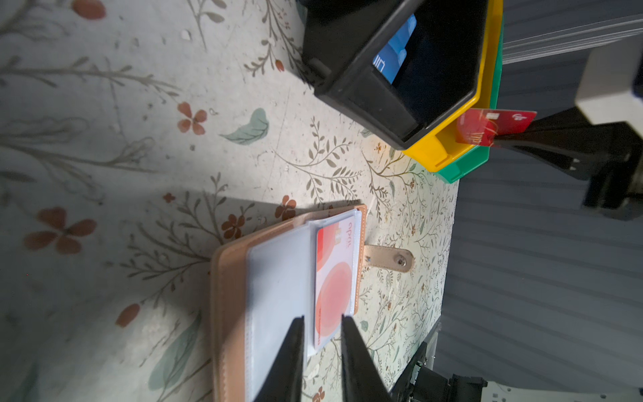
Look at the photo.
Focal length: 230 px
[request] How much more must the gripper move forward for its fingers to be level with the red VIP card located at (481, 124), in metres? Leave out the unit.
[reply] 0.157
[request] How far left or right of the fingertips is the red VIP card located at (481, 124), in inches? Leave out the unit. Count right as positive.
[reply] 5.9
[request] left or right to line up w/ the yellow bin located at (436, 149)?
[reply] right
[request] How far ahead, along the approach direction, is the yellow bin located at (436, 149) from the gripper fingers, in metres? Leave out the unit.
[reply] 0.176
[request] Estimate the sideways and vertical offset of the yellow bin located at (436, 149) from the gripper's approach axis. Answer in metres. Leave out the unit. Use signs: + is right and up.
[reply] 0.124, 0.025
